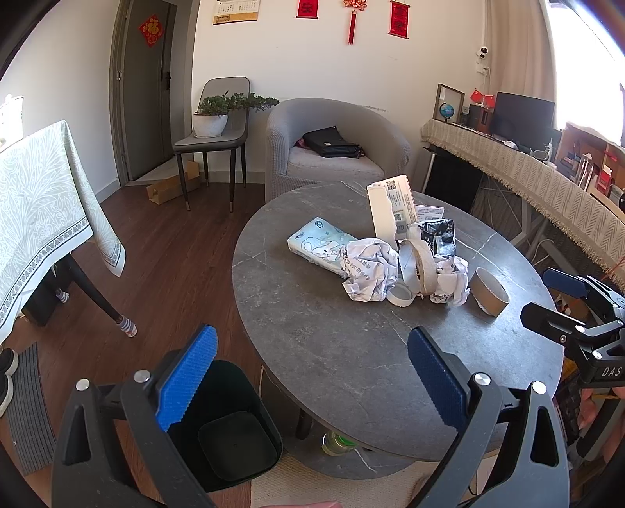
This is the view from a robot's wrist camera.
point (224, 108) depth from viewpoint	103.2 cm
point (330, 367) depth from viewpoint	16.0 cm
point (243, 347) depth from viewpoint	70.6 cm
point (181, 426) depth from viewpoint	39.4 cm
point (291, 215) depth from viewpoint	32.5 cm
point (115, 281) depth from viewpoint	82.7 cm
